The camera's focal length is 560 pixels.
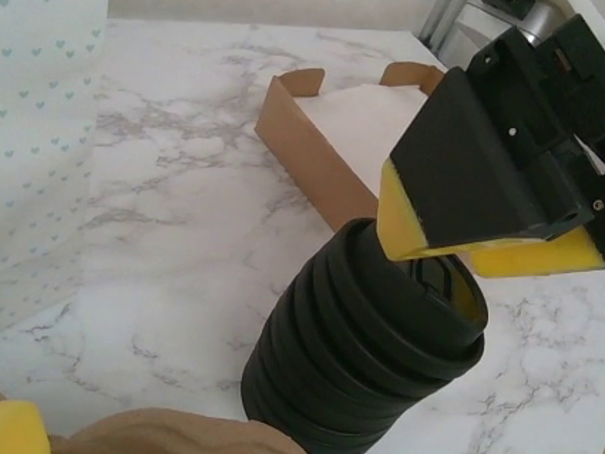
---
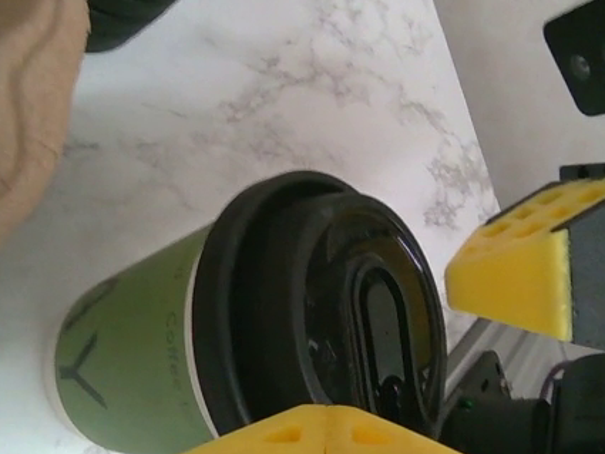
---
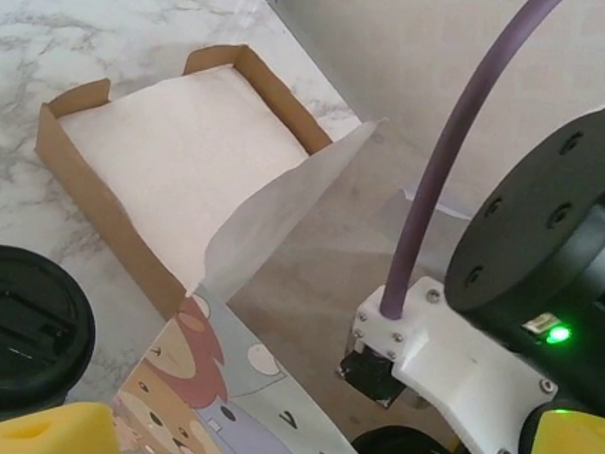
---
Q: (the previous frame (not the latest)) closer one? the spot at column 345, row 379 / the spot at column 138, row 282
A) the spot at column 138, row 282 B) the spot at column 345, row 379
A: B
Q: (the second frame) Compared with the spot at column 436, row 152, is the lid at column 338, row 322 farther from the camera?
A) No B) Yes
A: A
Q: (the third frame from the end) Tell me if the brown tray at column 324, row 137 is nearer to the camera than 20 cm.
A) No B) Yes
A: A
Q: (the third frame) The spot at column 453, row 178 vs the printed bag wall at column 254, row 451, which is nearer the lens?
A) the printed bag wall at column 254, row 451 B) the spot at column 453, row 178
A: A
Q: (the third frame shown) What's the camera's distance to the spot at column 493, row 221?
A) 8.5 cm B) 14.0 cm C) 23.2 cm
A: B
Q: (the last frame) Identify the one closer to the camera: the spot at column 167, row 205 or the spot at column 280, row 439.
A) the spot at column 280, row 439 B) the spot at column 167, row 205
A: A
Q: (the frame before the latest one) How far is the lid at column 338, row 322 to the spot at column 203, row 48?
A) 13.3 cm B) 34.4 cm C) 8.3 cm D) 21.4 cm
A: D
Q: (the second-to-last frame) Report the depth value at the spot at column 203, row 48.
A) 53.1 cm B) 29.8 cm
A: B
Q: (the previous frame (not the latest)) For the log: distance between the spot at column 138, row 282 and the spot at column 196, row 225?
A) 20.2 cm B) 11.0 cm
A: B
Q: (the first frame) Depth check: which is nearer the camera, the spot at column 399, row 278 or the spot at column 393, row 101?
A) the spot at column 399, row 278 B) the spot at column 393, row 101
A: A
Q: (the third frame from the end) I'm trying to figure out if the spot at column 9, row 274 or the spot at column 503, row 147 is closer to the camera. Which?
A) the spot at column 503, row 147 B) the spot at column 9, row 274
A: A
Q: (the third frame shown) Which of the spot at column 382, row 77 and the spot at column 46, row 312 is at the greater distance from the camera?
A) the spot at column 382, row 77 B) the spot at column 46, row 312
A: A
